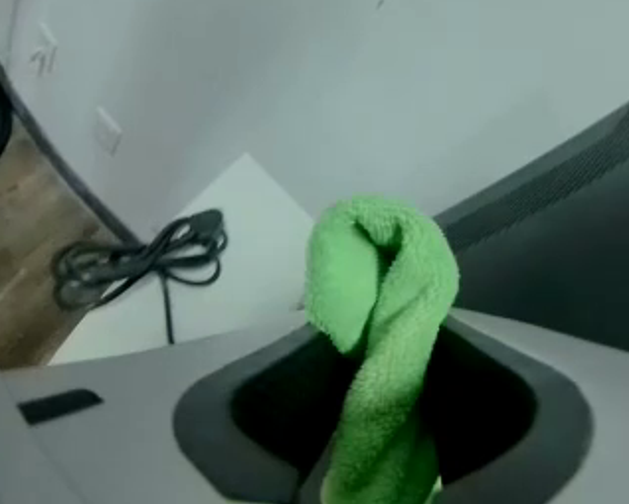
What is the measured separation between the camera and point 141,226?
844mm

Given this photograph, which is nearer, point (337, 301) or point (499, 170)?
point (337, 301)

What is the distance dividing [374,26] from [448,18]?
0.103 meters

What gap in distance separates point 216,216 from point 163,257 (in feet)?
0.212

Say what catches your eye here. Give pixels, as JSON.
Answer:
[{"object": "twisted green cloth", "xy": [380, 362]}]

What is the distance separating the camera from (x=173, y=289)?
0.984 feet

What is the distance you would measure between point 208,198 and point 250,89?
22.3 cm

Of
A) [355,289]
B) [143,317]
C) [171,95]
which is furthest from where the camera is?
[171,95]

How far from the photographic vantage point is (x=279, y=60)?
40.1 cm

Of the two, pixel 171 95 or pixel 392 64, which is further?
pixel 171 95

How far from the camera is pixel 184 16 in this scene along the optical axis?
0.399 meters

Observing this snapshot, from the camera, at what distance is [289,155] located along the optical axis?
0.512 m

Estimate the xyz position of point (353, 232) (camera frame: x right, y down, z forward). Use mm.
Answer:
(11, -6, 90)

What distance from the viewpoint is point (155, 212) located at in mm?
771

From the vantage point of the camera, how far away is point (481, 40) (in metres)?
0.287

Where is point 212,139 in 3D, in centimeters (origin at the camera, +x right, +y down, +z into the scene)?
(-20.1, -20.4, 54.7)

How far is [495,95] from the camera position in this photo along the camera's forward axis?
13.03 inches

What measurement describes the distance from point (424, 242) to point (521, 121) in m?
0.413
